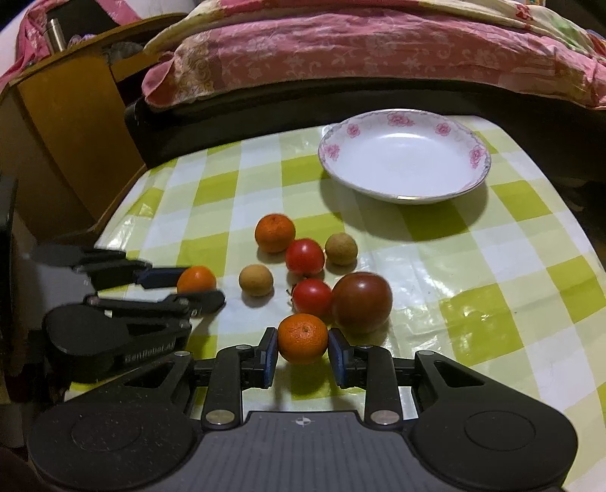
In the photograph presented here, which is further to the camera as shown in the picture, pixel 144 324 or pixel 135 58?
pixel 135 58

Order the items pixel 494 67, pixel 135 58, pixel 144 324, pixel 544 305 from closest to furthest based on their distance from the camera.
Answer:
pixel 144 324, pixel 544 305, pixel 494 67, pixel 135 58

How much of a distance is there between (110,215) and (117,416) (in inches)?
32.94

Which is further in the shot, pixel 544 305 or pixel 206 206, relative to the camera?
pixel 206 206

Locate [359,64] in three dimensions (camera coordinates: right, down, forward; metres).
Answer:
(0.075, -0.275, 0.303)

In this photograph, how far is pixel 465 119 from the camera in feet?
1.047

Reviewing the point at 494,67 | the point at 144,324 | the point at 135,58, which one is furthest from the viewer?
the point at 135,58

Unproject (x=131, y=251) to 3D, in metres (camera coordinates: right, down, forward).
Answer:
(-0.198, -0.019, 0.280)

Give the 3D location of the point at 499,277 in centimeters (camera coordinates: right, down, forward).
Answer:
(15.4, 0.9, 18.3)

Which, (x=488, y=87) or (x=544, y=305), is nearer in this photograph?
(x=544, y=305)

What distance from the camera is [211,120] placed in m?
0.364

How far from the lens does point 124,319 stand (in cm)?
12.6

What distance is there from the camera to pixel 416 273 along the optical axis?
0.673 feet

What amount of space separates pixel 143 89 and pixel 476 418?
52.2 cm

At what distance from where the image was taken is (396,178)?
267 mm

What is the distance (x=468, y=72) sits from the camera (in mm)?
278

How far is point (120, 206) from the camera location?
36.0 centimetres

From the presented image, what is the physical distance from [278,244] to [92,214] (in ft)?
2.295

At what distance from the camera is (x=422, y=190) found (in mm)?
249

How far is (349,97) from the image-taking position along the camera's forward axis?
1.087 feet

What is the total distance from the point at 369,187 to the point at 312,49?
220mm

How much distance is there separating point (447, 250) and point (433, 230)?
25mm

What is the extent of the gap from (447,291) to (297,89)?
331 mm
